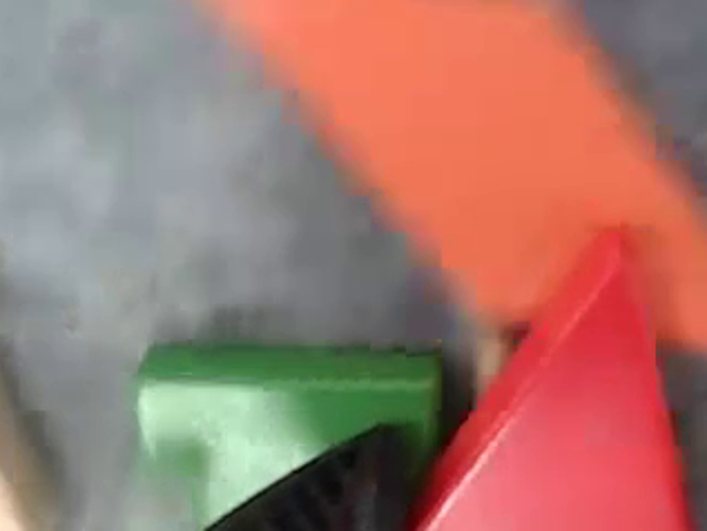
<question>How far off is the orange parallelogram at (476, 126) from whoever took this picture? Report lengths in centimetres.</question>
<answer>Approx. 9.9 cm.</answer>
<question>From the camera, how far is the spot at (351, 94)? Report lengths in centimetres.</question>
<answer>Approx. 10.1 cm.</answer>
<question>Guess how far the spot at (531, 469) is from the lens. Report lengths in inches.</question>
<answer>Approx. 4.1 in.</answer>
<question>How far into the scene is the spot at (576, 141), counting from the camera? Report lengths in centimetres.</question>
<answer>Approx. 9.8 cm.</answer>
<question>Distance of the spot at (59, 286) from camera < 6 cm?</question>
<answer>No.</answer>
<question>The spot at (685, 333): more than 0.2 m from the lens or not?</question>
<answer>No.</answer>
